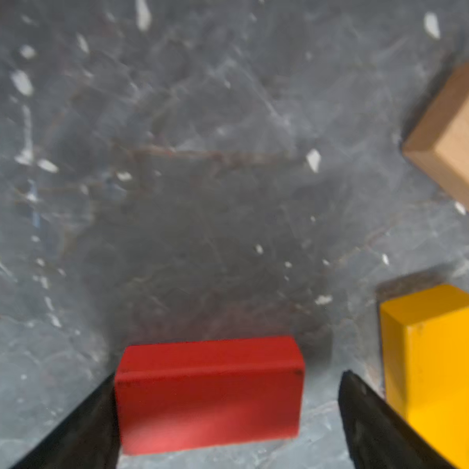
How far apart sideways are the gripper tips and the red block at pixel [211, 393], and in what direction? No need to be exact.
1 cm to the left
